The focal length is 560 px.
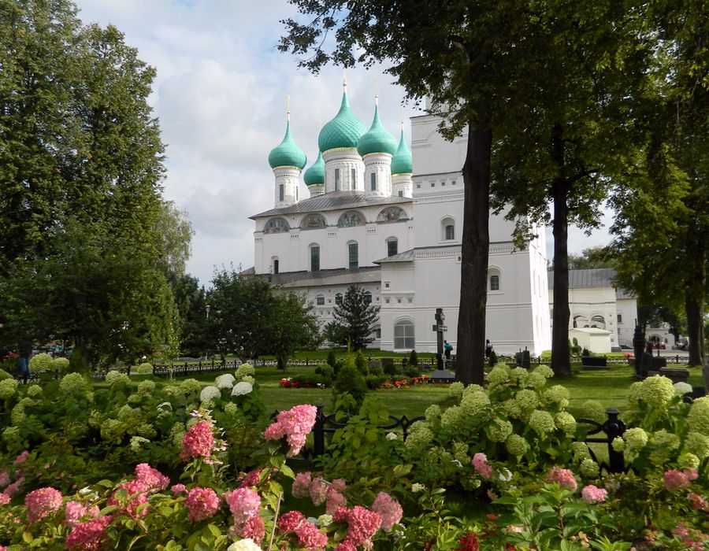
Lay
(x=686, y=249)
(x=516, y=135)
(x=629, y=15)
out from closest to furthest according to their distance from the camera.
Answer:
1. (x=629, y=15)
2. (x=516, y=135)
3. (x=686, y=249)

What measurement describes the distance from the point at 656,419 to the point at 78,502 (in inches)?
165

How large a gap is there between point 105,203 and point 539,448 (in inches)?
815

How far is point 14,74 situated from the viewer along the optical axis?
19.4 meters

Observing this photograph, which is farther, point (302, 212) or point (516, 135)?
point (302, 212)

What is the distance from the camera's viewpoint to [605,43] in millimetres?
9273

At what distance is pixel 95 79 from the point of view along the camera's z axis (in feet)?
71.8

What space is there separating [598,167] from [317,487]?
54.5 feet

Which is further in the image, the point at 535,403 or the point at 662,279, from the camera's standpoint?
the point at 662,279

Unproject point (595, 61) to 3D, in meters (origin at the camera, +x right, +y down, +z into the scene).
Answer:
(4.20, -3.73, 9.73)

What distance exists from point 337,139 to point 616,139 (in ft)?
148

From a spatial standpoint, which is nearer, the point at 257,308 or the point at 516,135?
the point at 516,135

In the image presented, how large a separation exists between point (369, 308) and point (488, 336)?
11.5 m

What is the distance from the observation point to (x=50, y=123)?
20.2m

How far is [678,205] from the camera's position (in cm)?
1698

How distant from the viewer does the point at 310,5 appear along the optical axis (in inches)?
442

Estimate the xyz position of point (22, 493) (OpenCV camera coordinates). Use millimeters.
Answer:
(-3144, 2062, 5293)

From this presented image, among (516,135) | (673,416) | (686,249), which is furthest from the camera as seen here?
(686,249)

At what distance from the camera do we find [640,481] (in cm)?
396

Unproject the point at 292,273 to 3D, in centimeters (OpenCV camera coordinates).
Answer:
(-600, -19, 5425)

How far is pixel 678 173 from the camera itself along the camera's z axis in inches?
646

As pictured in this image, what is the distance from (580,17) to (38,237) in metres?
17.9

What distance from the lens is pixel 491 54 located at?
10.2m
